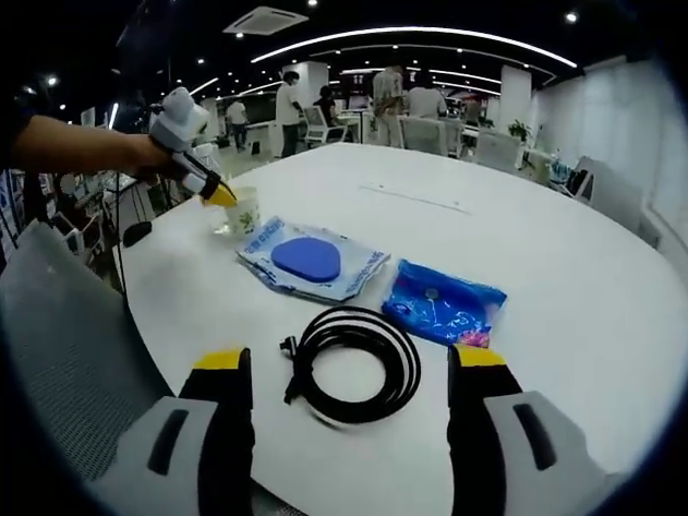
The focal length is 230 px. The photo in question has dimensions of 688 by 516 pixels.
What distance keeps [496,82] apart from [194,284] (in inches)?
256.18

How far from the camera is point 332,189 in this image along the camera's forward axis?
0.57m

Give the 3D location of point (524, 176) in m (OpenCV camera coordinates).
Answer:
(2.250, -1.004, 2.077)

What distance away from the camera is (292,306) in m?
0.27

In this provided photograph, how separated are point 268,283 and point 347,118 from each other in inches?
149.70

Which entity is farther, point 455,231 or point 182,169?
point 455,231

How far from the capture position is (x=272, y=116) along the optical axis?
16.259ft

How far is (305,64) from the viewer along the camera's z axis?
176.80 inches

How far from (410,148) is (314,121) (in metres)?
1.94

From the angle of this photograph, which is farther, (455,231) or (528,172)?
(528,172)

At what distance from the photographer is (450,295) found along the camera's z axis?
0.790 ft

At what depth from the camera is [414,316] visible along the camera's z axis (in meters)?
0.24

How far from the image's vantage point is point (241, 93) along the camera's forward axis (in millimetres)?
4477

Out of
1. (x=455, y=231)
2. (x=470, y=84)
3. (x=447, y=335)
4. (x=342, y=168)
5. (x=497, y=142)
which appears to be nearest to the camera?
(x=447, y=335)

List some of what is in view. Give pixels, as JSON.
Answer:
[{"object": "coiled black cable", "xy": [351, 363]}]

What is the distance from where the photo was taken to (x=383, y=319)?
0.759ft

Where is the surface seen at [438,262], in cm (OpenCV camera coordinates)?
(14.3, 0.7, 32.8)

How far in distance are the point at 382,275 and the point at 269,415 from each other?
0.729ft
